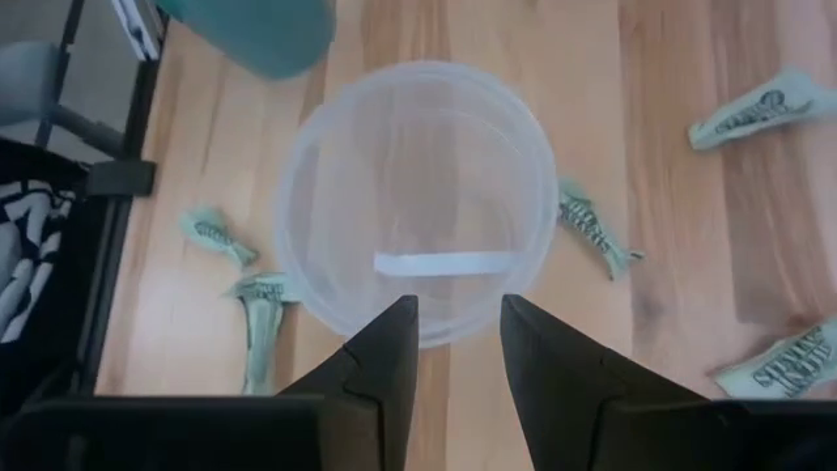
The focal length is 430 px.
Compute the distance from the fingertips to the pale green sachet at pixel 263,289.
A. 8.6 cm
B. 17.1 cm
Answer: B
